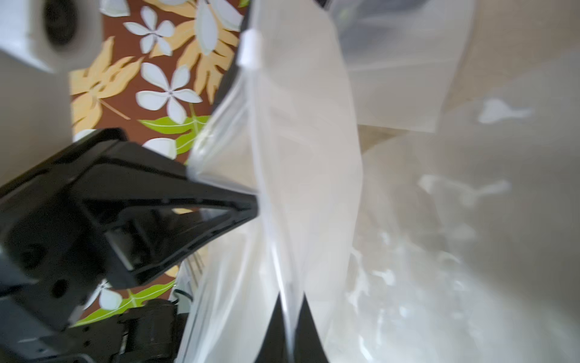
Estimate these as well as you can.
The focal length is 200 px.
Is point (153, 345) less than 15 cm away from where the picture was taken? Yes or no? Answer: no
Say the depth of point (59, 47). (in cm) Leave out the unit. Answer: 7.6
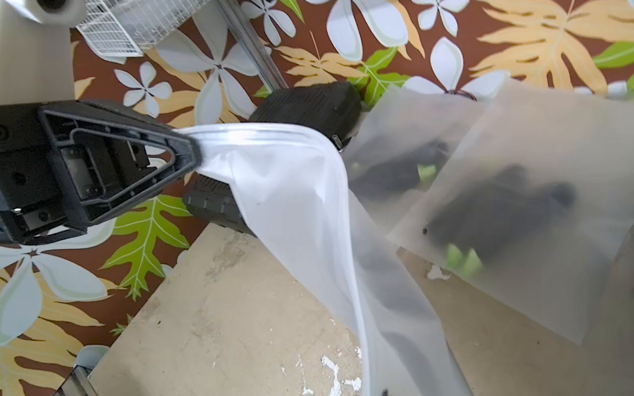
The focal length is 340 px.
Is point (137, 312) less than 40 cm away from where the picture was taken? Yes or no? Answer: no
Say the depth of point (109, 70). (in cm) Leave out the unit. Answer: 70.7
